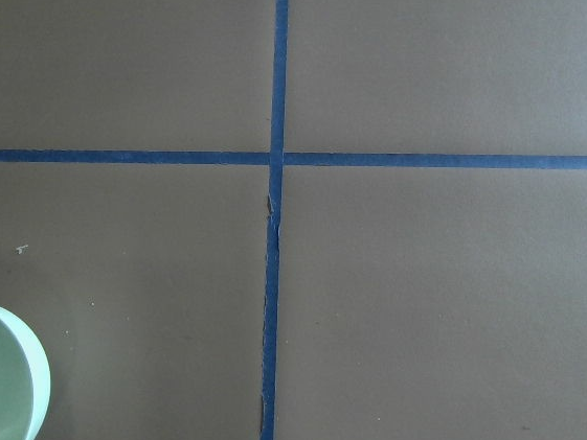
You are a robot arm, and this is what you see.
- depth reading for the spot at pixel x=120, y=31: 15.4 inches
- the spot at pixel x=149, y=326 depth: 14.6 inches
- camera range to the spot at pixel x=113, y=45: 15.3 inches
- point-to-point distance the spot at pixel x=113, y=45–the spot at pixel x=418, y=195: 10.7 inches
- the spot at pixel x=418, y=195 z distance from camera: 14.4 inches
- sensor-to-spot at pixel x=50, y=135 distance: 15.2 inches
